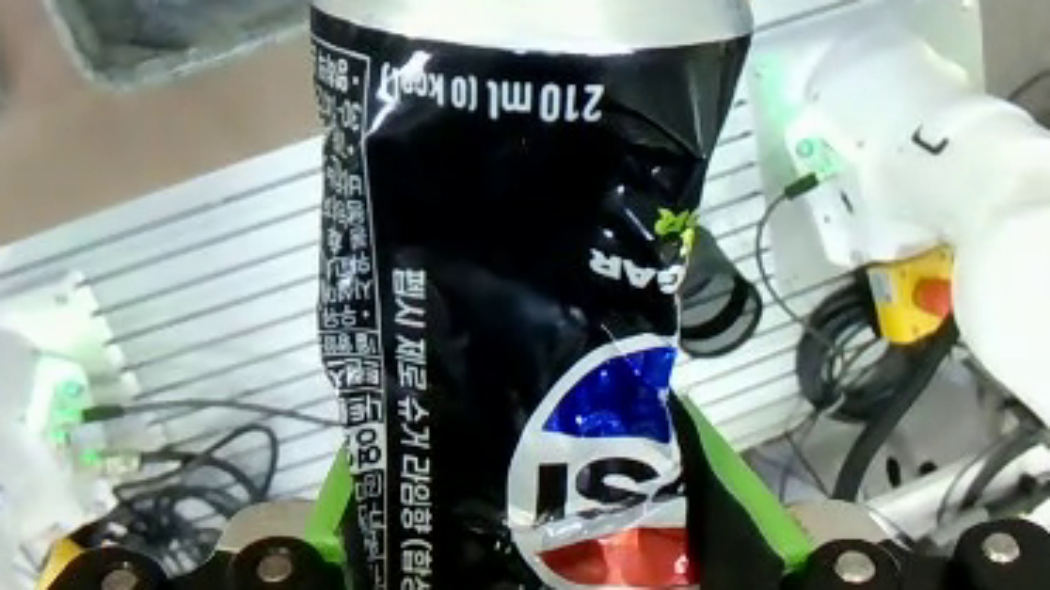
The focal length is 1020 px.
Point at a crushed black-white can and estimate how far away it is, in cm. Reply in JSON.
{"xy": [517, 213], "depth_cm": 10.7}
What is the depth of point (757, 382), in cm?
97.2
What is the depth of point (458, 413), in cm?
11.3
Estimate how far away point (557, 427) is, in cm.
11.3
